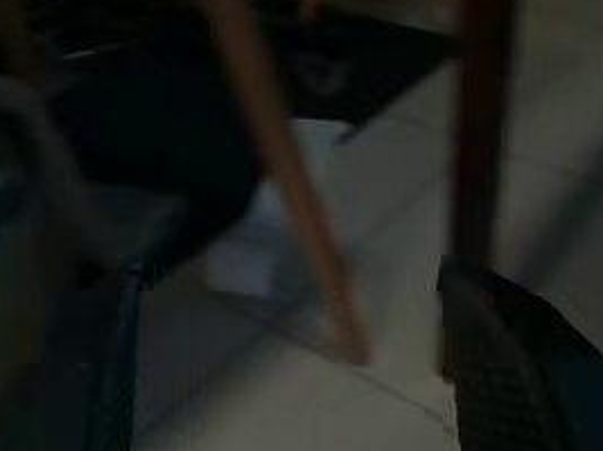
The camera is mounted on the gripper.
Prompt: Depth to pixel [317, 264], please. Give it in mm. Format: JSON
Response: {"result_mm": 1062}

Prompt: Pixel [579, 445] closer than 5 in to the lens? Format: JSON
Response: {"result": true}

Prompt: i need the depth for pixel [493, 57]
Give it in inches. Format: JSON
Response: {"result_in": 33.9}

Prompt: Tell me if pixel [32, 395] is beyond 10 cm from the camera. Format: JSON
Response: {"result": false}

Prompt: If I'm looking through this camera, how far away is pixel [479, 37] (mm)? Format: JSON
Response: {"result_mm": 849}

